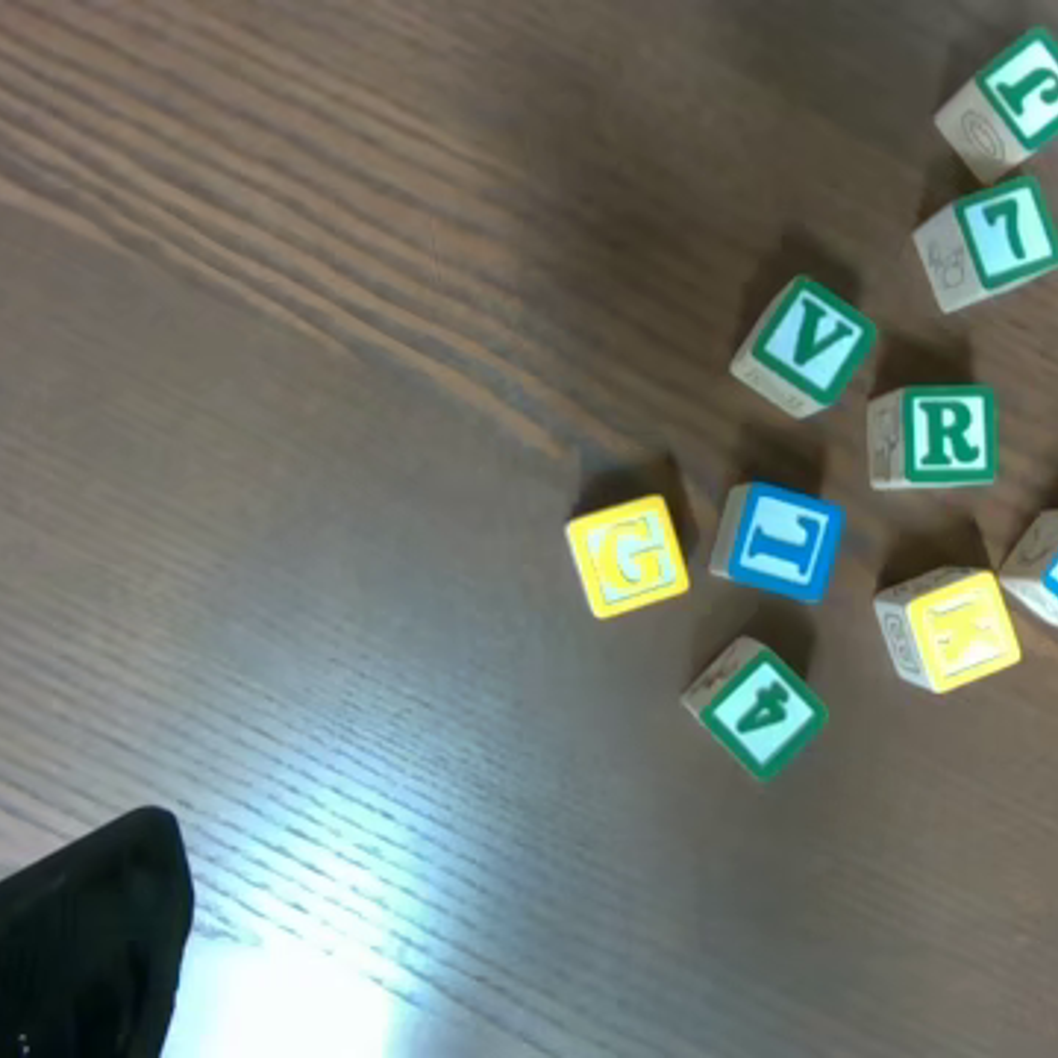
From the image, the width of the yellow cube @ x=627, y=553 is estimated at 0.030 m.
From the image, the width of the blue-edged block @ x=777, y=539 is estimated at 0.035 m.
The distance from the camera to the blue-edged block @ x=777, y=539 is 0.286 m.
